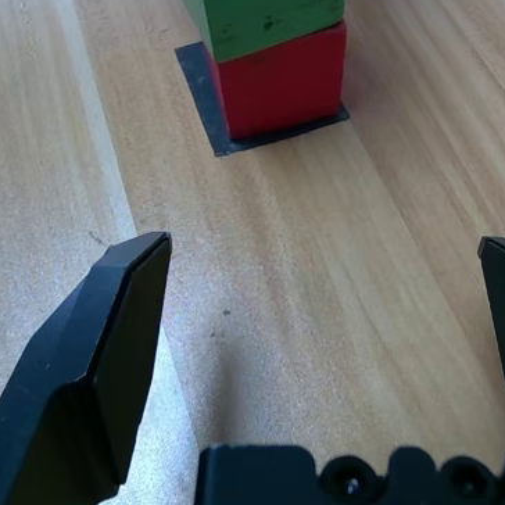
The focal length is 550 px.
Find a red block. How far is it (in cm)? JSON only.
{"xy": [285, 85], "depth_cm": 17.5}
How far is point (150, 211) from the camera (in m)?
0.181
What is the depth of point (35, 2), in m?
0.228
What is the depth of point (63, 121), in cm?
19.9
